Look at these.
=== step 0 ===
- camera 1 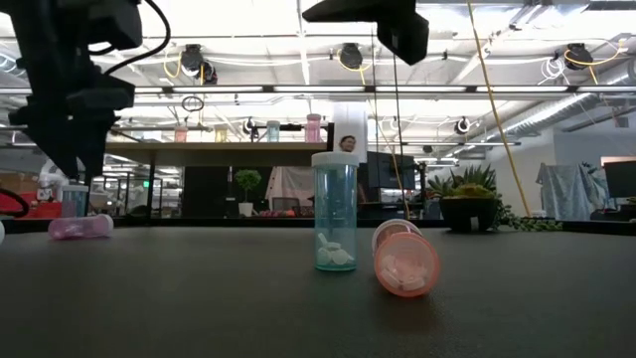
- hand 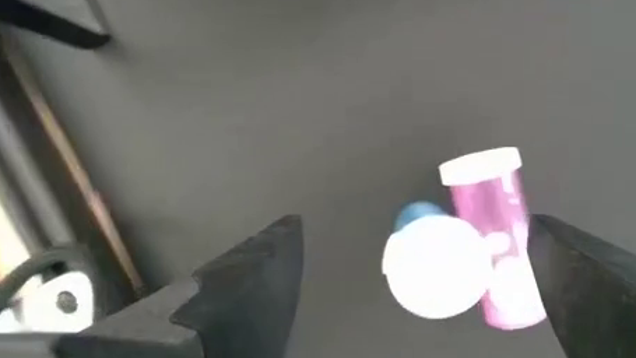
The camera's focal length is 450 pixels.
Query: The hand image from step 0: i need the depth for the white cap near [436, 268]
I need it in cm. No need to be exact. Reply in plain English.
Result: Around 12 cm.
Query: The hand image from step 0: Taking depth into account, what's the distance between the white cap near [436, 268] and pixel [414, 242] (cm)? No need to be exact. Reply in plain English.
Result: Around 1 cm.
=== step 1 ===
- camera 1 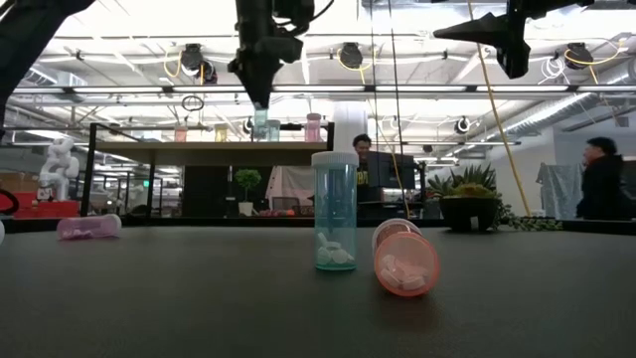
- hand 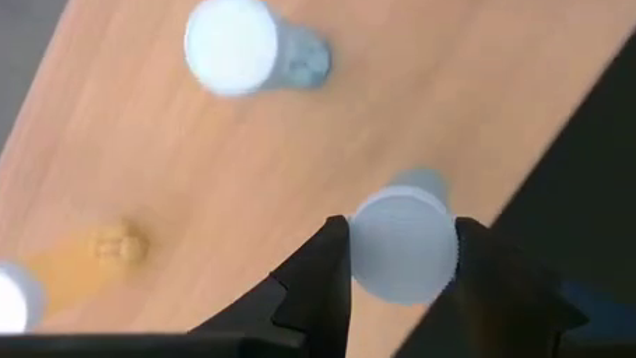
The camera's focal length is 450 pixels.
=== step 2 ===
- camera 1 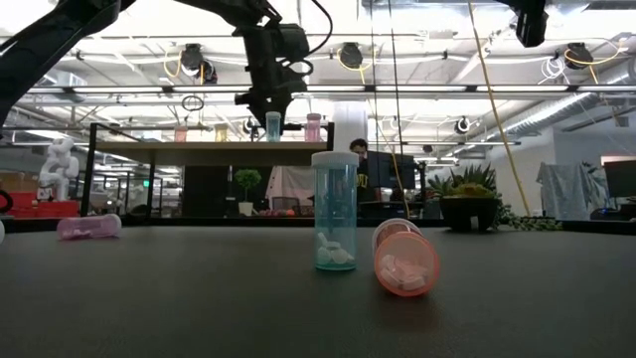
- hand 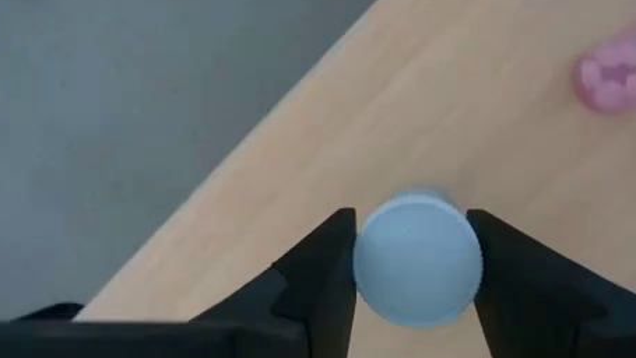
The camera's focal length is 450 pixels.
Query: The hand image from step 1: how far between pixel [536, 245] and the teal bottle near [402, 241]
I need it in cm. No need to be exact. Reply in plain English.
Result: 9 cm or so.
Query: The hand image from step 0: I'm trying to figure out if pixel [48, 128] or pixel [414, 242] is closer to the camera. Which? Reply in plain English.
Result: Pixel [414, 242], by the look of it.
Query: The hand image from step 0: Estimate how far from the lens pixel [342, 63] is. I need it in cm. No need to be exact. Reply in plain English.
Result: 18 cm from the camera.
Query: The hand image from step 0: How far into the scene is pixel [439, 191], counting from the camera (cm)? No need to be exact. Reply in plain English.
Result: About 18 cm.
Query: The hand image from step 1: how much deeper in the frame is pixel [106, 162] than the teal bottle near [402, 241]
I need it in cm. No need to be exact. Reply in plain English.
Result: My estimate is 11 cm.
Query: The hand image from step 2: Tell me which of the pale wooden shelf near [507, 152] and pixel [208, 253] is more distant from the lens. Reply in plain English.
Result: Pixel [208, 253] is the farther one.
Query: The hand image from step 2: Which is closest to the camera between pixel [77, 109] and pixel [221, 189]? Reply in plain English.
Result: Looks like pixel [221, 189].
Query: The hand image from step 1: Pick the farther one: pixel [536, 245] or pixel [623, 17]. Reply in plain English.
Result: My answer is pixel [536, 245].
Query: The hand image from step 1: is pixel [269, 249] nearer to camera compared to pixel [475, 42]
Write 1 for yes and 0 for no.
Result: 0
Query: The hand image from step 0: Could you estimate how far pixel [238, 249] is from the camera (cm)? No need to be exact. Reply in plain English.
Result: 9 cm, roughly.
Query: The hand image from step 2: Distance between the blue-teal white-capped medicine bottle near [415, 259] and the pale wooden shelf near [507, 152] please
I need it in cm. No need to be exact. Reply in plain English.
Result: 7 cm
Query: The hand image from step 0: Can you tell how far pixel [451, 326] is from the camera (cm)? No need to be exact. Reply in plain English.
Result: 18 cm or so.
